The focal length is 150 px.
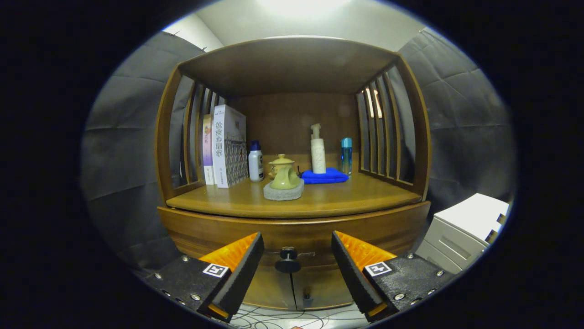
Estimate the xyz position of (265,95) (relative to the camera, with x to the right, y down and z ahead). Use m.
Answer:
(-0.120, -0.344, 0.521)

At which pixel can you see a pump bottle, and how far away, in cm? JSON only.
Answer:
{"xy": [318, 151], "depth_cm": 46.8}

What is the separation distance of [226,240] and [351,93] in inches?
25.99

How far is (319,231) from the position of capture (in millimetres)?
198

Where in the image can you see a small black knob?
[288, 259]

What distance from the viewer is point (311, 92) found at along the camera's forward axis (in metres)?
0.508

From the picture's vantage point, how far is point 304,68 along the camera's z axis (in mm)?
321

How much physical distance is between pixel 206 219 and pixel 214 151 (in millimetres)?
214

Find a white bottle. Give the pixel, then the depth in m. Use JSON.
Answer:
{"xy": [255, 161], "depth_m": 0.424}

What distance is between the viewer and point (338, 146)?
553 millimetres

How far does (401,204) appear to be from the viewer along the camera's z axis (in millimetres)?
216

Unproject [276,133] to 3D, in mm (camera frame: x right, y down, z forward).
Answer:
(-74, -162, 545)

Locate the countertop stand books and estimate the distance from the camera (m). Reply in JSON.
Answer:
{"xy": [226, 146], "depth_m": 0.353}

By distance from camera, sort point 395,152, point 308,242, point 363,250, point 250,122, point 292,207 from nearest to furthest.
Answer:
point 363,250 → point 308,242 → point 292,207 → point 395,152 → point 250,122

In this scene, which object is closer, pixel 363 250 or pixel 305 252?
pixel 363 250

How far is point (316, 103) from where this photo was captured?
1.735ft

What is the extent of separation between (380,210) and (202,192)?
0.384 meters

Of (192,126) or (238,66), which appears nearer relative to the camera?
(238,66)

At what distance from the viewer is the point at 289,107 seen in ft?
1.740

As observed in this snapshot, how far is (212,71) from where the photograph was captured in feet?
0.877

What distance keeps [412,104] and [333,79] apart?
28.0 centimetres

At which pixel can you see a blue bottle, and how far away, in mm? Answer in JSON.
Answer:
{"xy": [346, 156], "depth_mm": 459}

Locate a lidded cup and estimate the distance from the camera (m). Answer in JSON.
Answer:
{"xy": [280, 161], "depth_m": 0.449}
